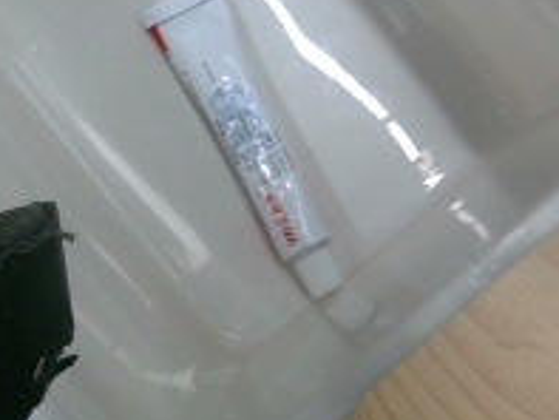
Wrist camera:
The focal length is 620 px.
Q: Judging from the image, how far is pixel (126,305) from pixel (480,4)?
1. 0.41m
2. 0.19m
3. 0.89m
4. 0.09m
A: 2
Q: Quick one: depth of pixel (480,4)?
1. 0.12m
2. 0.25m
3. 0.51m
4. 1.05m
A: 2
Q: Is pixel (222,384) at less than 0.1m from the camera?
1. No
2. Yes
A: 1
